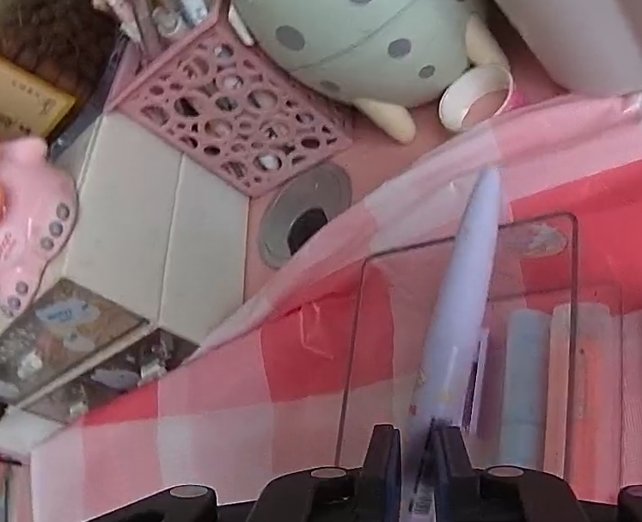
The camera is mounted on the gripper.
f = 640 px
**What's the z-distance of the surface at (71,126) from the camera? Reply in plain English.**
The distance from the camera to the surface at (71,126) is 11.4 inches.

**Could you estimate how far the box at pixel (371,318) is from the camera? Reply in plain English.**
The distance from the camera to the box at pixel (371,318) is 9.7 inches.

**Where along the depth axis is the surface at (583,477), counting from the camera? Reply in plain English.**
From the lens, the surface at (583,477) is about 6.1 inches away.

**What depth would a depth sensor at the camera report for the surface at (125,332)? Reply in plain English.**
Along the camera's viewing axis, the surface at (125,332) is 10.6 inches out.

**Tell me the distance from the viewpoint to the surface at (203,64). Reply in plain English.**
Relative to the camera, the surface at (203,64) sits at a depth of 10.6 inches.

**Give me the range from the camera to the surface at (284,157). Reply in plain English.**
The image puts the surface at (284,157) at a depth of 12.6 inches.

